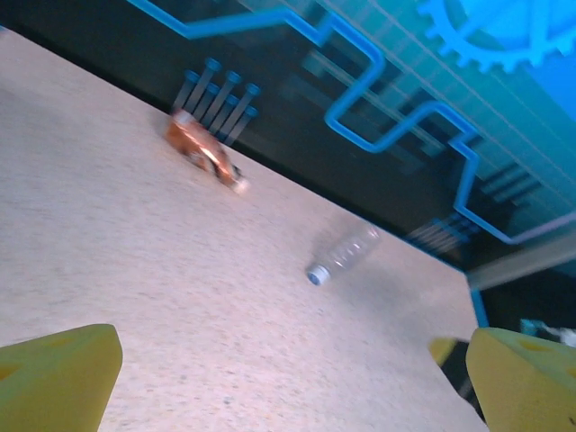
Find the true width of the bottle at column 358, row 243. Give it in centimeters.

5.5 cm

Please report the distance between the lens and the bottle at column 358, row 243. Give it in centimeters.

64.4 cm

